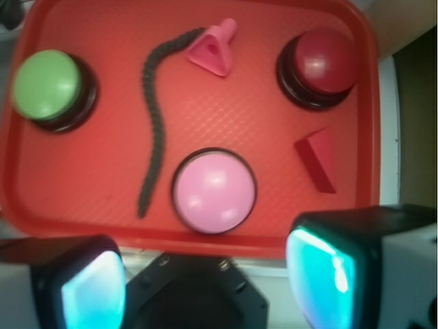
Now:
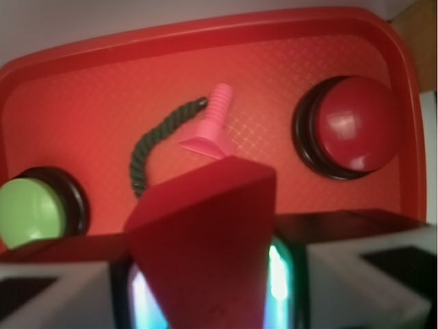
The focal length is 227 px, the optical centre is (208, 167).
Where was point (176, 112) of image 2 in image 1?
[190, 32]
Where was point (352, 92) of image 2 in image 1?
[322, 34]
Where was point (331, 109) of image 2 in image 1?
[306, 41]
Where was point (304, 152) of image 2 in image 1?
[284, 78]
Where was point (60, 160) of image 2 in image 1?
[85, 54]
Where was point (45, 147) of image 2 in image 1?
[75, 43]
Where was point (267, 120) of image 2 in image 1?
[259, 55]
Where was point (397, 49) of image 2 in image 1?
[361, 24]
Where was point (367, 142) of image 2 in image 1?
[330, 69]
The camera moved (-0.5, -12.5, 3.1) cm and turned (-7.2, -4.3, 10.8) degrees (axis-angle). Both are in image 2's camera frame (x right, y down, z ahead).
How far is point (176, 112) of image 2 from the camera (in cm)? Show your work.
In image 1: (190, 32)
Lens distortion: small
With the camera's turn undone = (190, 32) rotated by (7.2, 4.3, -10.8) degrees = (176, -4)
Parallax in y = -4 − 112 = -116 px
Pixels from centre = -4 − 167 = -171 px
Depth = (focal length × move down − pixels from centre × move ahead) / parallax = (227 × (-12.5) − (-171) × 3.1) / (-116) = (-2837.5 − (-530.1)) / (-116) = -2307.4 / (-116) = 19.9 cm
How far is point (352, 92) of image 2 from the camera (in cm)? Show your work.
In image 1: (322, 34)
Lens distortion: too large to triangulate
Estimated depth ≈ 15.7 cm
